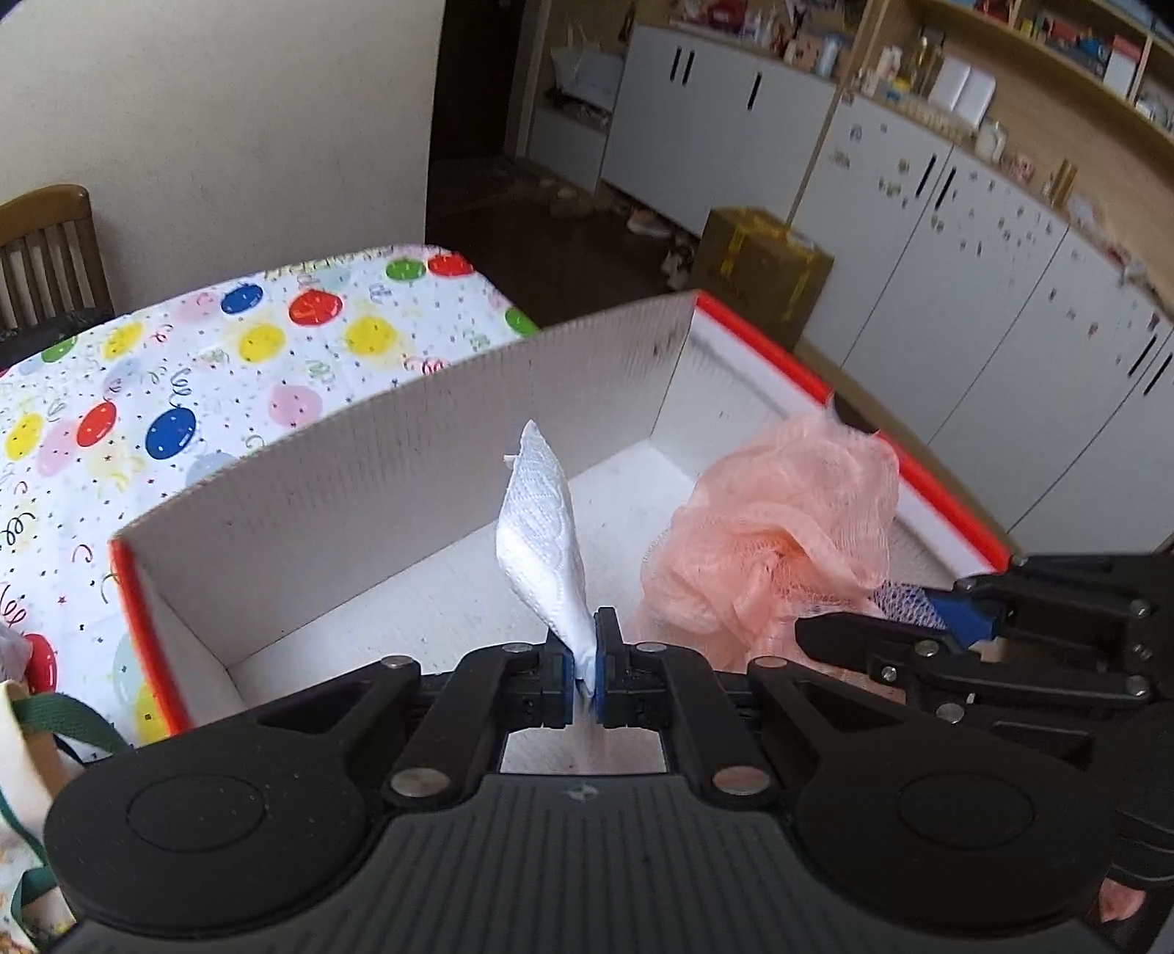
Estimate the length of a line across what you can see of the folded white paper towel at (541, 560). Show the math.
Physical span ≈ 2.0 cm
Edges: (501, 568), (579, 554)
Apparent span = sqrt((579 - 501)^2 + (568 - 554)^2) = 79 px
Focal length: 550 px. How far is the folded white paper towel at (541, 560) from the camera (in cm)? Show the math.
Depth = focal length * physical span / apparent span = 550 * 2.0 / 79 = 13.9 cm
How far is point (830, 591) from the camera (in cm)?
14.9
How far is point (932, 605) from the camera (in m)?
0.143
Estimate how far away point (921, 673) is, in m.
0.112
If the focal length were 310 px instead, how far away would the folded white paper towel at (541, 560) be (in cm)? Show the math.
Depth = focal length * physical span / apparent span = 310 * 2.0 / 79 = 7.8 cm
